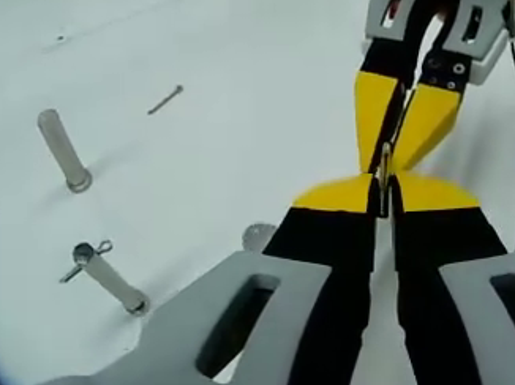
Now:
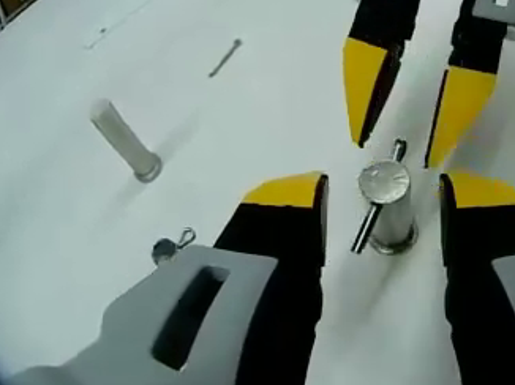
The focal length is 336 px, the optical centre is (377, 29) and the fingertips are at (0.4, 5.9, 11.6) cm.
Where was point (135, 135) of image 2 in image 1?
[73, 149]
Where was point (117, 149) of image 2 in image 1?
[55, 156]
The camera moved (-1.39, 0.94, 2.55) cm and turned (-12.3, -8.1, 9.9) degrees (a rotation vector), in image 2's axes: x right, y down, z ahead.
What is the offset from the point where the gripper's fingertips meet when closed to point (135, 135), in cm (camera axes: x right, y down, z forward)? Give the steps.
Match in image 1: (73, 149)
Lens distortion: too large to triangulate
Estimated depth ≈ 17.7 cm
Right of the camera ≈ -16.6 cm
Down from the camera ≈ 7.3 cm
Offset = (right, down, depth) − fingertips = (-16.6, 7.3, 17.7) − (0.4, 5.9, 11.6) = (-17.0, 1.4, 6.1) cm
Between the fingers? no
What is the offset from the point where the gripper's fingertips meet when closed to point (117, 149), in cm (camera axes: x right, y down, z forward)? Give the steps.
Match in image 1: (55, 156)
Lens distortion: too large to triangulate
Estimated depth ≈ 16.0 cm
Right of the camera ≈ -17.1 cm
Down from the camera ≈ 7.8 cm
Offset = (right, down, depth) − fingertips = (-17.1, 7.8, 16.0) − (0.4, 5.9, 11.6) = (-17.5, 1.9, 4.4) cm
Between the fingers? no
